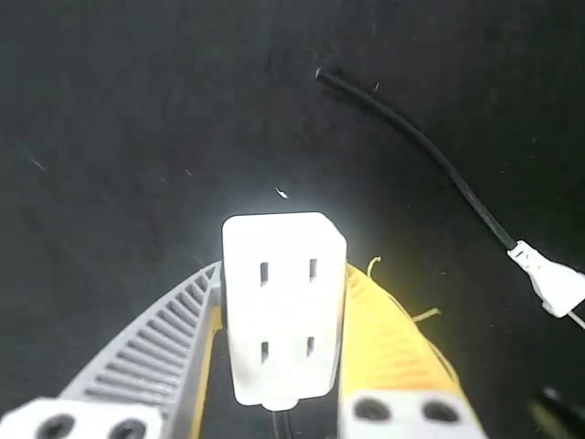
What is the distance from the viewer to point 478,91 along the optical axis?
7.76 inches

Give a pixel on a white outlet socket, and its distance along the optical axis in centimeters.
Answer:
[284, 315], 12.3 centimeters

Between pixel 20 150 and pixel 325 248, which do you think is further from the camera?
pixel 20 150

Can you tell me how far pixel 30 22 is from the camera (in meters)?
0.215

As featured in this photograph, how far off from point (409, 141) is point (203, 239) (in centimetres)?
11.7

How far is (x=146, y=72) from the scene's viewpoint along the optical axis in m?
0.214

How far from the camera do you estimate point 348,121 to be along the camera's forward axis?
0.206 meters

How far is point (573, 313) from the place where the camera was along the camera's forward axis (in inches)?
8.07

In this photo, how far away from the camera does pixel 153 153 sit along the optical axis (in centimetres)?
22.0

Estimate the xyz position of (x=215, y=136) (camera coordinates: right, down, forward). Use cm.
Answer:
(-3.4, -3.9, 21.4)

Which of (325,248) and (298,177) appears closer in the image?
(325,248)

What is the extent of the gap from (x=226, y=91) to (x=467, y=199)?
13.1 centimetres

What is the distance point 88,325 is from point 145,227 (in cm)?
7.0

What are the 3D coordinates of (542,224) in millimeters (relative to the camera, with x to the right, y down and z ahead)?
(126, 6, 201)

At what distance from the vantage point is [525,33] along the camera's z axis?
191 mm

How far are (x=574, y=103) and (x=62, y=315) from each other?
0.949 feet

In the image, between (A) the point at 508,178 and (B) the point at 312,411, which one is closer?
(A) the point at 508,178

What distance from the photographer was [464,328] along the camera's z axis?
213 mm
